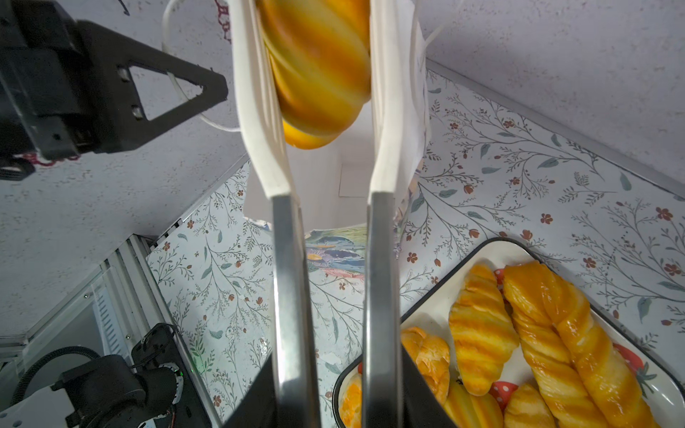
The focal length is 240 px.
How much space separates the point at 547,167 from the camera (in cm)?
40.1

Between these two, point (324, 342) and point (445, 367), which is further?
point (324, 342)

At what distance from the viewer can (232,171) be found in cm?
54.8

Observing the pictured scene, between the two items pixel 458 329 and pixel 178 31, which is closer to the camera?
pixel 458 329

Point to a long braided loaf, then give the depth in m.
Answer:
(567, 333), 0.289 m

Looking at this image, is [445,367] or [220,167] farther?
[220,167]

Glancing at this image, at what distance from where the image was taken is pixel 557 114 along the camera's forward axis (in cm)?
44.1

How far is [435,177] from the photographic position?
1.431 ft

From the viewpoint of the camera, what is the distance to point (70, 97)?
0.122m

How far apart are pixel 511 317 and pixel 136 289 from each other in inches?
26.09

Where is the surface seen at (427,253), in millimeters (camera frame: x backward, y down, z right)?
(-393, 70, 144)

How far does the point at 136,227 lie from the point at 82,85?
0.518m

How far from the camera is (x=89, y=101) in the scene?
0.448 ft

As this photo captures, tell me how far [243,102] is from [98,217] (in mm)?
598

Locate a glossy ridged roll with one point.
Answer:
[319, 67]

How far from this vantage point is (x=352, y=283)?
400mm

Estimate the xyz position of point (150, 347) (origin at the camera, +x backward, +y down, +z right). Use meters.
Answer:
(-0.414, 0.226, -0.329)

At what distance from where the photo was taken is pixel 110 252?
20.73 inches

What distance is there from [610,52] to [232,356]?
71.6 cm
